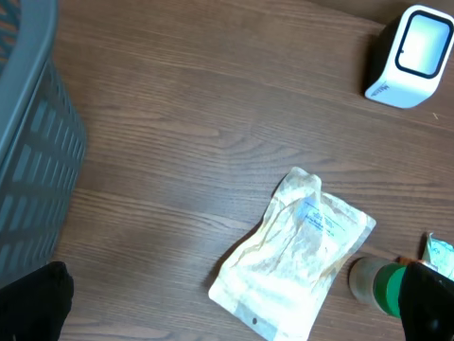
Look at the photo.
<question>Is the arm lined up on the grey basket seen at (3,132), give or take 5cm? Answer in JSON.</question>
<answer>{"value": false}</answer>
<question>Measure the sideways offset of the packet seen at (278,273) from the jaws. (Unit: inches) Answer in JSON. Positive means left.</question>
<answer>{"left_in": -3.0}</answer>
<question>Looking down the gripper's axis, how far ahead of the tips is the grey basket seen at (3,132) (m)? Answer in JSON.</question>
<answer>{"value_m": 0.079}</answer>
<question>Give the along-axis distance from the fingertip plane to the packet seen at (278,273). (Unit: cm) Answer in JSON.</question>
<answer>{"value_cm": 24.0}</answer>
